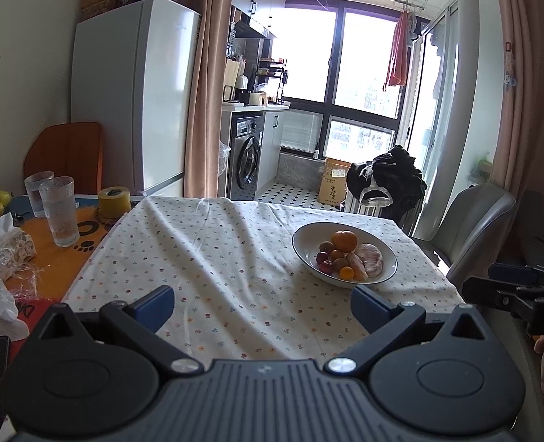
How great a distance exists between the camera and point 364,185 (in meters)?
1.363

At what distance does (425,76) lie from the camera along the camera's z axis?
1759 millimetres

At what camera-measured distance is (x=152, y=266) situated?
16.19 inches

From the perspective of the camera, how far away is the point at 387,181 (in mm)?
1304

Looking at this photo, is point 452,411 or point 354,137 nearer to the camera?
point 452,411

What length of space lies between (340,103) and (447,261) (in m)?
2.133

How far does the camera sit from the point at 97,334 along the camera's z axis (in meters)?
0.076

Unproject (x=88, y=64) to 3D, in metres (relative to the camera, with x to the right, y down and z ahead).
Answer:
(-0.833, -0.726, 0.858)

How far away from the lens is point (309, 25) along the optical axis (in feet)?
7.873

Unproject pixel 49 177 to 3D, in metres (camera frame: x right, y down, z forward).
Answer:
(-0.527, -0.106, 0.470)

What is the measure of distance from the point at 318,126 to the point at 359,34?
1.192 metres

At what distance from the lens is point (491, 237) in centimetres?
81.3

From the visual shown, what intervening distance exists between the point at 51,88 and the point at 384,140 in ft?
9.731

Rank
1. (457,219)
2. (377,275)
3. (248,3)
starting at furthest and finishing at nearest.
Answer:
(248,3)
(457,219)
(377,275)

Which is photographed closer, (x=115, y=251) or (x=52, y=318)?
(x=52, y=318)

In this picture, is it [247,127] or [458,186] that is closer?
[458,186]

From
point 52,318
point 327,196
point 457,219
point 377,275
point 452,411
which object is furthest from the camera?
point 327,196

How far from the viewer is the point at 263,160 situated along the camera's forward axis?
2.516 metres

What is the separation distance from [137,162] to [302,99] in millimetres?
2269

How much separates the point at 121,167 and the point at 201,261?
2.762 feet

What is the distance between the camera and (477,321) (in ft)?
0.224

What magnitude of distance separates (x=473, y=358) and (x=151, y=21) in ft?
3.889

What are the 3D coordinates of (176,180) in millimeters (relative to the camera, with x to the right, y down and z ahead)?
(-478, -202, 1274)
